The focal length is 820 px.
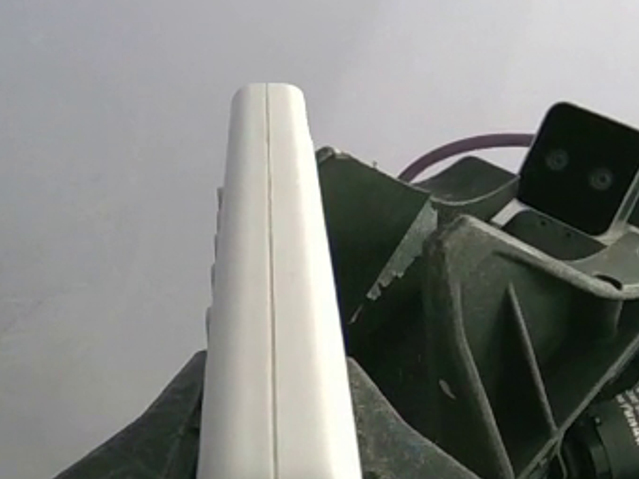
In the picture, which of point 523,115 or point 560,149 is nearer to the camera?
point 560,149

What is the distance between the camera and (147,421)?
0.348 ft

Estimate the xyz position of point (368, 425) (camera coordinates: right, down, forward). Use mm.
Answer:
(6, 24, 106)

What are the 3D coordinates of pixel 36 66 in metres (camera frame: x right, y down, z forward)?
(-0.236, -0.144, 0.676)

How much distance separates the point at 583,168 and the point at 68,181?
0.507 m

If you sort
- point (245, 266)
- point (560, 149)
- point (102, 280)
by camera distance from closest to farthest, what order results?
point (245, 266) → point (560, 149) → point (102, 280)

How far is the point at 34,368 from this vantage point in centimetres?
72.9

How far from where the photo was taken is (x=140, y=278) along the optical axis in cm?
73.0

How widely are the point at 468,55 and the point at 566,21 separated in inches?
3.76

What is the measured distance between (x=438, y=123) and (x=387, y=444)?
670 millimetres

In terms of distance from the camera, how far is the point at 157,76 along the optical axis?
0.695m

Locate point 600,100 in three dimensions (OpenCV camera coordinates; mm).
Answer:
(261, -128, 774)

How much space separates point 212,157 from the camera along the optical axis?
2.357 feet

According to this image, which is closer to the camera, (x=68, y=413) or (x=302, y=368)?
(x=302, y=368)

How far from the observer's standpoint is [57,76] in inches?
26.79

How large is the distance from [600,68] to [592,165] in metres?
0.509

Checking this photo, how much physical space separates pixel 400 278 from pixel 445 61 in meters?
0.545

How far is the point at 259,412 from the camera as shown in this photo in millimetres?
85

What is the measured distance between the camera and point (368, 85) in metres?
0.729

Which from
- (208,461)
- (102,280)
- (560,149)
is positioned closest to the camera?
(208,461)

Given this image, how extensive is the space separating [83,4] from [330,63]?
213mm

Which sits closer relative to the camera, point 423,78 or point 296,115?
point 296,115

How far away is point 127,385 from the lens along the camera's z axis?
2.461ft
